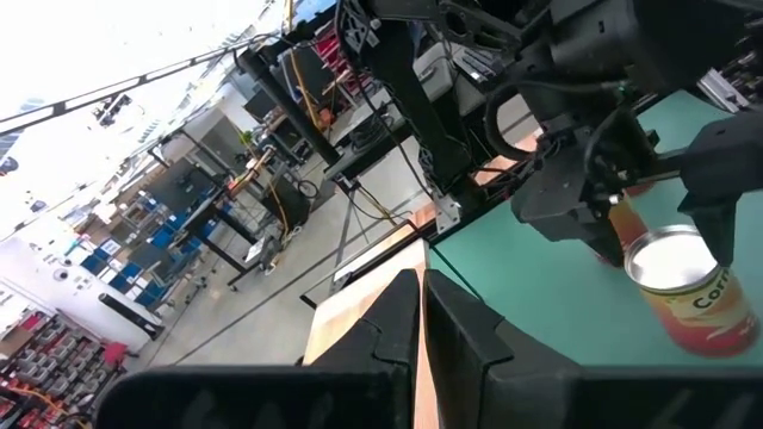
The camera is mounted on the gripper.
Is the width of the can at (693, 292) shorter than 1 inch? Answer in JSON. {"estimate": false}
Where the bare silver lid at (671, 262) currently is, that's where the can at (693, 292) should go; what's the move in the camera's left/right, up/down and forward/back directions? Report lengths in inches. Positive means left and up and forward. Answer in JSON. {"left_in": 0.1, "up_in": 0.8, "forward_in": 0.8}
